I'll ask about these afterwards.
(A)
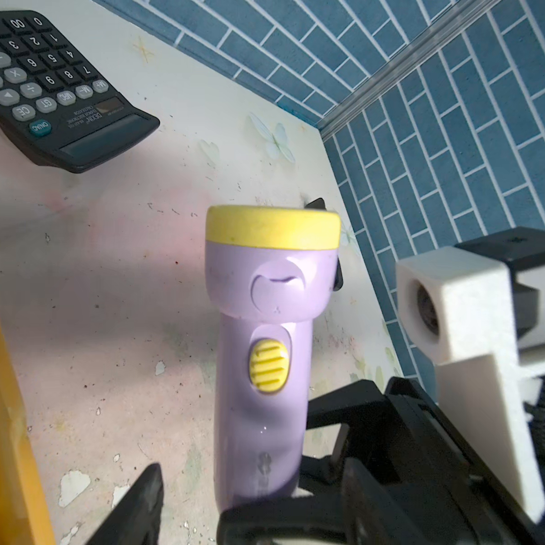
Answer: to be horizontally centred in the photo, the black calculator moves right.
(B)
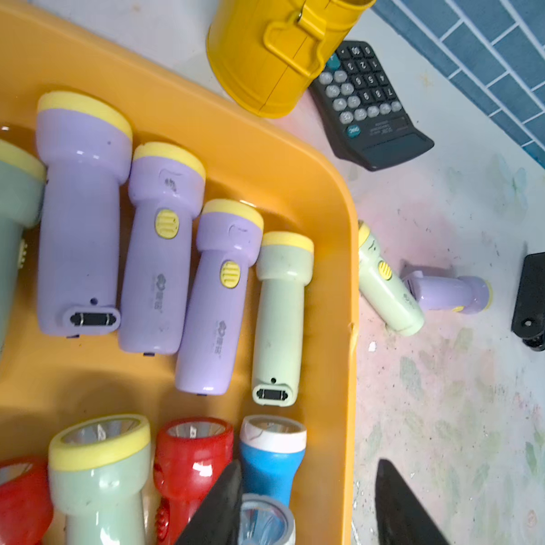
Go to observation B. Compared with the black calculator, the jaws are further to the left in the image.
